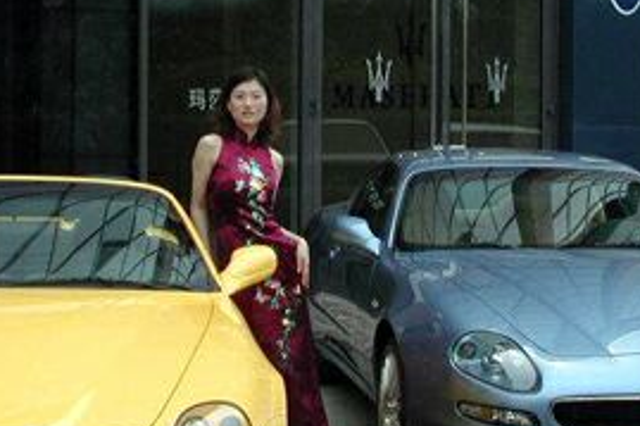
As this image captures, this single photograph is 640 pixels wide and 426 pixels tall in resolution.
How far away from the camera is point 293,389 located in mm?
5849

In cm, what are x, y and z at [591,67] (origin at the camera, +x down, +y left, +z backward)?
(-150, -280, -1483)

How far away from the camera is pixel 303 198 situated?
12726 millimetres

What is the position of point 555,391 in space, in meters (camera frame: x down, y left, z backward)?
(0.65, -0.85, -5.21)

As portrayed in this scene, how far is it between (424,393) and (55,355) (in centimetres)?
179

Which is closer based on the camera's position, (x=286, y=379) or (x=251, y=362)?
(x=251, y=362)

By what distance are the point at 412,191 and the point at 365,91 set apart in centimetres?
629

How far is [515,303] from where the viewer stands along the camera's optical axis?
569 cm

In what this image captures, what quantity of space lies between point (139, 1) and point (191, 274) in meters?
6.65

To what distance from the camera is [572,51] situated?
14654 mm

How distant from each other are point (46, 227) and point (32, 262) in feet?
0.66

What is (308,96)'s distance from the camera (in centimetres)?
1276

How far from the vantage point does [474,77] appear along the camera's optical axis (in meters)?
14.2

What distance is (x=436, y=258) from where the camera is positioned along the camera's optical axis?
21.1 ft

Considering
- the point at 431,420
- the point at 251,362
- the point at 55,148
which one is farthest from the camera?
the point at 55,148

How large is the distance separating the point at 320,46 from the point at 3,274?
8.01 m

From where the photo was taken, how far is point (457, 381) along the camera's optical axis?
542 cm

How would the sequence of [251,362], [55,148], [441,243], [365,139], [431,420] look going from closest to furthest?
[251,362]
[431,420]
[441,243]
[55,148]
[365,139]

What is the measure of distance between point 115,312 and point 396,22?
911cm

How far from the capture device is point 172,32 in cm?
1180

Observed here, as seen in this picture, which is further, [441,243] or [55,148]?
[55,148]

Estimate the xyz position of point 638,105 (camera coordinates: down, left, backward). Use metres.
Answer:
(-1.13, -3.38, -15.24)

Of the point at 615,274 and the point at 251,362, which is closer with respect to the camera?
the point at 251,362
